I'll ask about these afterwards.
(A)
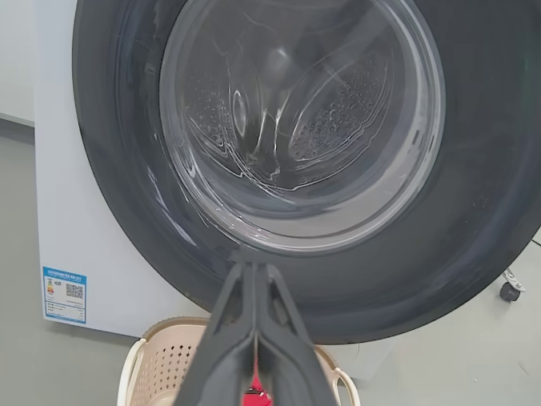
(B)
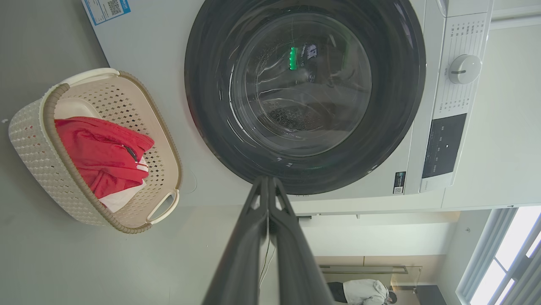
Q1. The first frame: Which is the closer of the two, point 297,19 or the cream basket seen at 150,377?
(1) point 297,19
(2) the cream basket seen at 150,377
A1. 1

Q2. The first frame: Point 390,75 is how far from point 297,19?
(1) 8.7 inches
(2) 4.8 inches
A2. 2

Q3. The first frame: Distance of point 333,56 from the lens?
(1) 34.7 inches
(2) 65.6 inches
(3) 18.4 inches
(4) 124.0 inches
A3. 3

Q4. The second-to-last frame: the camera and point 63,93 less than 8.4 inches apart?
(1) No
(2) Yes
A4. 1

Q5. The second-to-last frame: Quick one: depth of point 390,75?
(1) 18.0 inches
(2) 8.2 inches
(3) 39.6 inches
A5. 1

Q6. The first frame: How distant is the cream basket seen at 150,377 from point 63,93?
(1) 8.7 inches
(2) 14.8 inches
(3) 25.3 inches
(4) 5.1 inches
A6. 2

